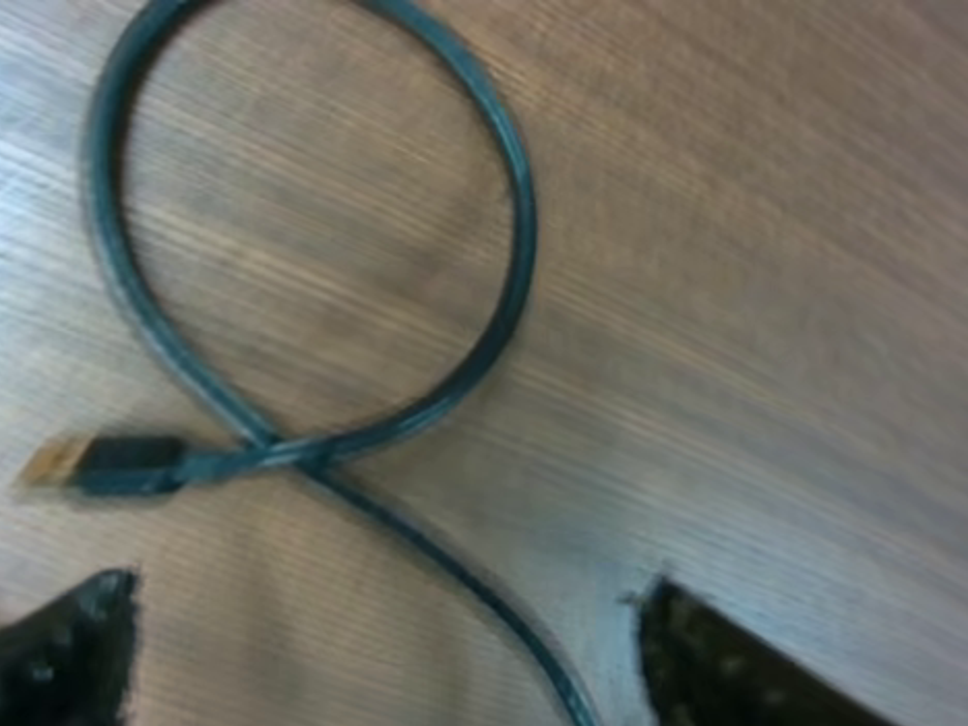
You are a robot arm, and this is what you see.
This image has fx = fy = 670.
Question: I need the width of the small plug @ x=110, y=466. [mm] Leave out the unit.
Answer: 12

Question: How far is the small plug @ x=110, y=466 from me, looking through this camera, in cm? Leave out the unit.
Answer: 12.9

